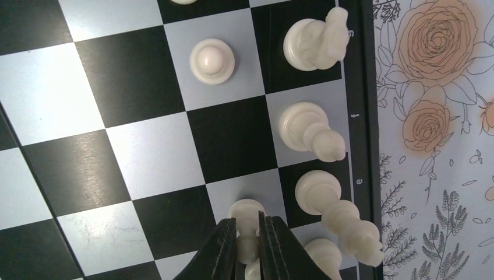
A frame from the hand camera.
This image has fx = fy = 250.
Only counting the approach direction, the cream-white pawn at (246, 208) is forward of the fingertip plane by 12 millimetres.
